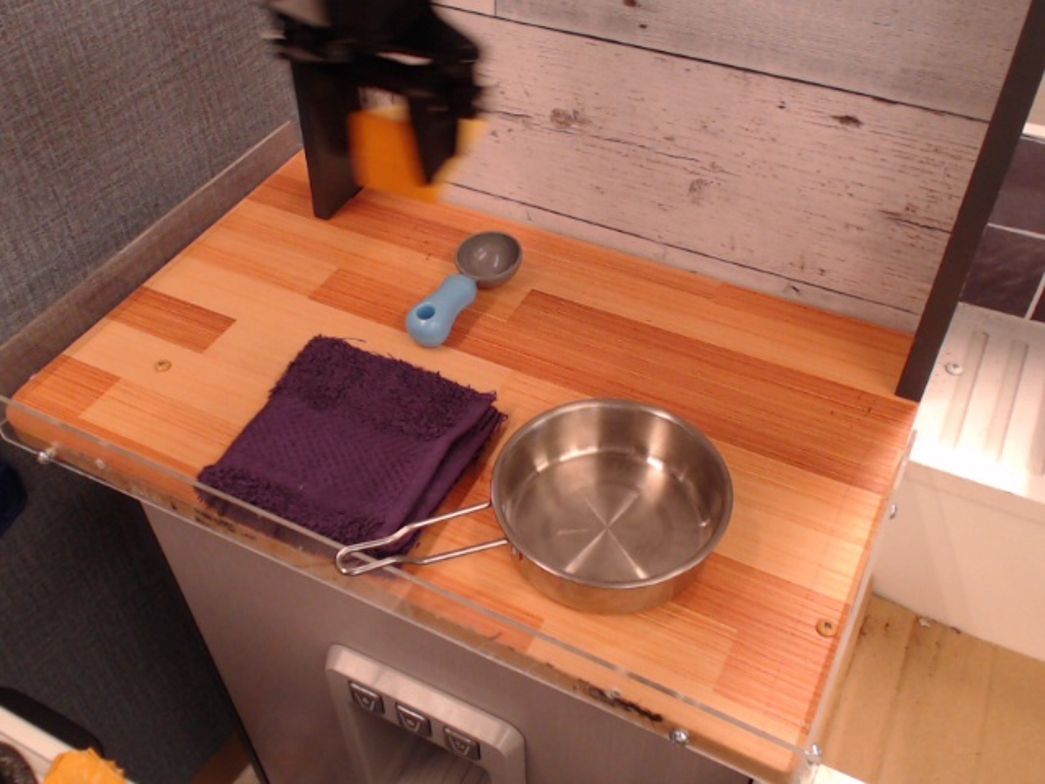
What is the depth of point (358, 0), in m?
0.370
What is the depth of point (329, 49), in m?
0.414
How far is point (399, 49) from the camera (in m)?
0.379
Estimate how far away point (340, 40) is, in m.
0.387
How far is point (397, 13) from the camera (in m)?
0.382
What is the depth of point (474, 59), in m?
0.372
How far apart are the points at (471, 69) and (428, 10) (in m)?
0.037
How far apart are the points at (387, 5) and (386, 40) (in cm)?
1.3
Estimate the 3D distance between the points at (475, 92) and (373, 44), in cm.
4.3
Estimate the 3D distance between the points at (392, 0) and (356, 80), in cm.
4.6
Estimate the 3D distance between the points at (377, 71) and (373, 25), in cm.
2.9
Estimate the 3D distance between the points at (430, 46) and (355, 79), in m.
0.048
